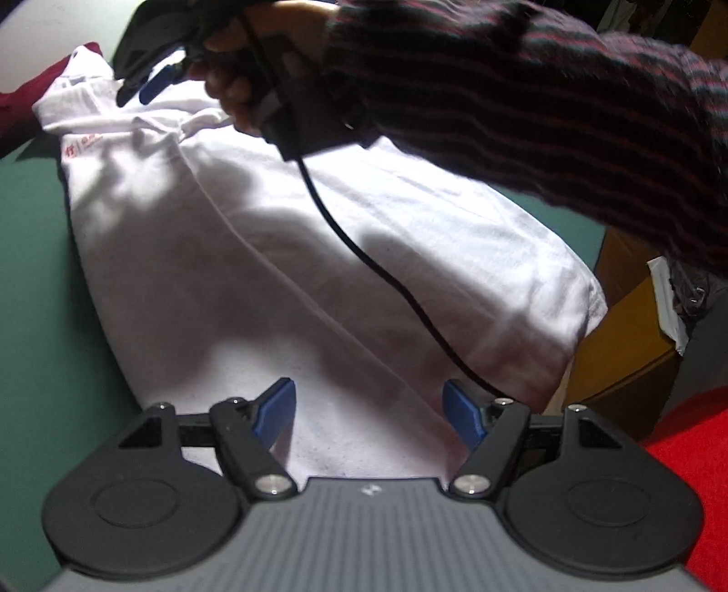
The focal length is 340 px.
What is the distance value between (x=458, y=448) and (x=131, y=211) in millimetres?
273

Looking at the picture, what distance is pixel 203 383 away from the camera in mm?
157

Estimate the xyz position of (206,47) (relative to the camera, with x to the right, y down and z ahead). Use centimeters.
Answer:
(-10.1, -15.5, 14.2)

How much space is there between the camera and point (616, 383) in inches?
40.45

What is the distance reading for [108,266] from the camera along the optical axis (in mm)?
173

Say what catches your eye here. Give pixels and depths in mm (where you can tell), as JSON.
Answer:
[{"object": "crumpled white cotton shirt", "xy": [318, 254], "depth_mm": 224}, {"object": "green bench", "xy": [32, 273]}]

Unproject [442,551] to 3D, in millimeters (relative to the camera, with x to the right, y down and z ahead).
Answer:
(10, 38, 42)

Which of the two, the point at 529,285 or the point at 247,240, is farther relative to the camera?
the point at 529,285

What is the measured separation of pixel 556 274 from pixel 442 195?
0.125m

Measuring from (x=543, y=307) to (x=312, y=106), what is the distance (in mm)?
217

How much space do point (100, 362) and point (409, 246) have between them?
0.737ft

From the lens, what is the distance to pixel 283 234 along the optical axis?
226 millimetres

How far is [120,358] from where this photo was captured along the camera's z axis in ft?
0.492

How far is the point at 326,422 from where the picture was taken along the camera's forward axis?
164 mm

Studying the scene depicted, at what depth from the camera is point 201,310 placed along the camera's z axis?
0.179 metres

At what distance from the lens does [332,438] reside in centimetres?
16.0

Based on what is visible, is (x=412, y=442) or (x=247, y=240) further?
(x=247, y=240)
